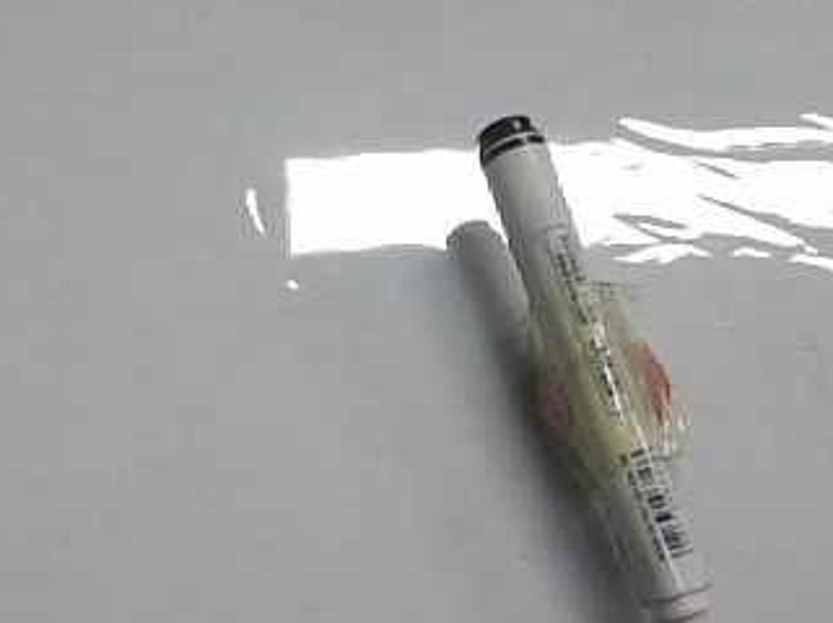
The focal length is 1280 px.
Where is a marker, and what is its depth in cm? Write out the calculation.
Pixel: (567, 302)
Endpoints: (577, 432), (640, 409)
Apparent size = sqrt((640 - 577)^2 + (432 - 409)^2) = 67 px
Physical size ≈ 1.4 cm
Depth = focal length * physical size / apparent size = 1280 * 1.4 / 67 = 26.7 cm
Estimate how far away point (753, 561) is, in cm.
29.1
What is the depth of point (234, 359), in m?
0.299
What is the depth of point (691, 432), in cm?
29.9
